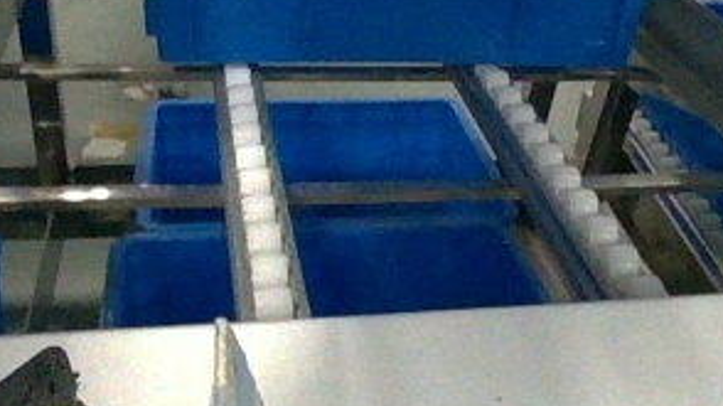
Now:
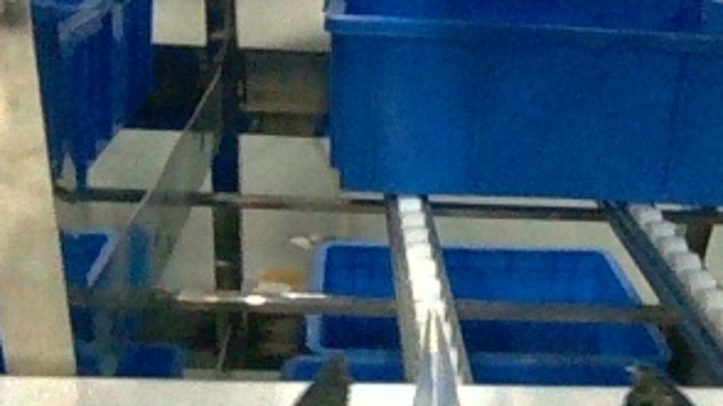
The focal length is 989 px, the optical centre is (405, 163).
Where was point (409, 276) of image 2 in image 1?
[236, 163]
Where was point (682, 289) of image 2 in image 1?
[529, 163]
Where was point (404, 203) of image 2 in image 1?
[231, 73]
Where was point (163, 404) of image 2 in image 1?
out of view
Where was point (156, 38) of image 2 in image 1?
out of view
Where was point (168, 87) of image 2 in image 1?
out of view
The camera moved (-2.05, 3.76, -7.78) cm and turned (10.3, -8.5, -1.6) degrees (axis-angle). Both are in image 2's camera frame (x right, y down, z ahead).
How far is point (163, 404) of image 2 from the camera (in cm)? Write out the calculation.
In image 1: out of view, so can't triangulate
Estimated depth ~ 49.8 cm
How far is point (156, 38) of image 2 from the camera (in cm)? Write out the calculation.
In image 1: out of view, so can't triangulate
Estimated depth ~ 118.4 cm
